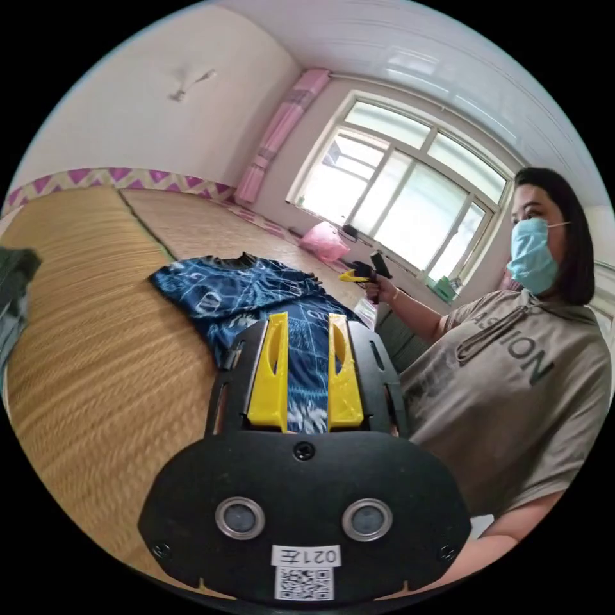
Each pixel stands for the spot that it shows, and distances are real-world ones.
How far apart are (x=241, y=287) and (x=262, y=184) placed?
87.84 inches

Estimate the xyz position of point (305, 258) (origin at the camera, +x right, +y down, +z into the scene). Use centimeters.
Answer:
(-2.5, -37.7, 119.3)

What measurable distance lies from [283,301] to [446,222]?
2142 mm

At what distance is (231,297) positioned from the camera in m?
0.405

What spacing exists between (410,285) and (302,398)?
6.208 feet

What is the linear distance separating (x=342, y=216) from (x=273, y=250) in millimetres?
1337

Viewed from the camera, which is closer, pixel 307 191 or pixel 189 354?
pixel 189 354

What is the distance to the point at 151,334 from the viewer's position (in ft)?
0.695

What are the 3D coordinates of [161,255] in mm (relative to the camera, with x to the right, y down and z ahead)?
(-442, -171, 410)

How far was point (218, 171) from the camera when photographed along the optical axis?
1637 mm

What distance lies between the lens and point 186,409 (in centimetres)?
16.6

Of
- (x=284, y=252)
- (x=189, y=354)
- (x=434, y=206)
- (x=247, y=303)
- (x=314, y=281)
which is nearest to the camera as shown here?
(x=189, y=354)

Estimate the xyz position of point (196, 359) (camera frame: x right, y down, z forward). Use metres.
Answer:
(-0.168, 0.068, 0.231)

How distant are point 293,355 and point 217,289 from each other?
0.241 m

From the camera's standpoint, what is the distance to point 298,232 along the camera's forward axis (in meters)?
2.018

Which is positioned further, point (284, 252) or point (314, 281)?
point (284, 252)

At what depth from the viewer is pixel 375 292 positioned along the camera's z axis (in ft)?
1.971

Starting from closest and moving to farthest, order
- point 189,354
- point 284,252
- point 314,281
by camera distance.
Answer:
point 189,354, point 314,281, point 284,252

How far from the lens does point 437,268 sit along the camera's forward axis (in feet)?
5.573

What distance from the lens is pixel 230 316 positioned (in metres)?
0.353

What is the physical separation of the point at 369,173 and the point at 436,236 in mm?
1040

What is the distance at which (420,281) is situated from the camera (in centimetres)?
171.4

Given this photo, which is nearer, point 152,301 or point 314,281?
point 152,301
